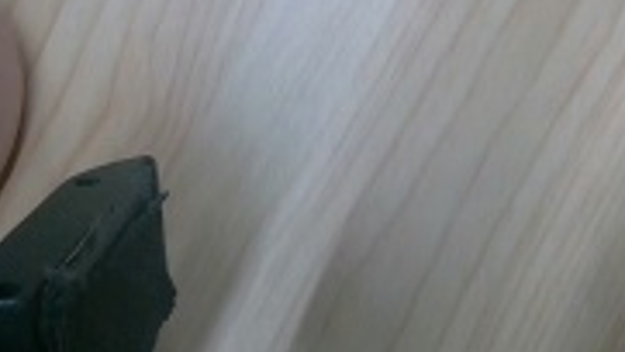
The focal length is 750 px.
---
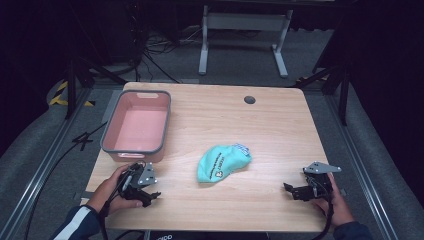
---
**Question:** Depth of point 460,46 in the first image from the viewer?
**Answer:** 13.1 cm

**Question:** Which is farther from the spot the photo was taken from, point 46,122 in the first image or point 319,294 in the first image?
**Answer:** Point 46,122 in the first image

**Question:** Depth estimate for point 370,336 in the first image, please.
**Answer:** 12.4 cm

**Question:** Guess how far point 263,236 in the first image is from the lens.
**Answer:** 13.3 cm

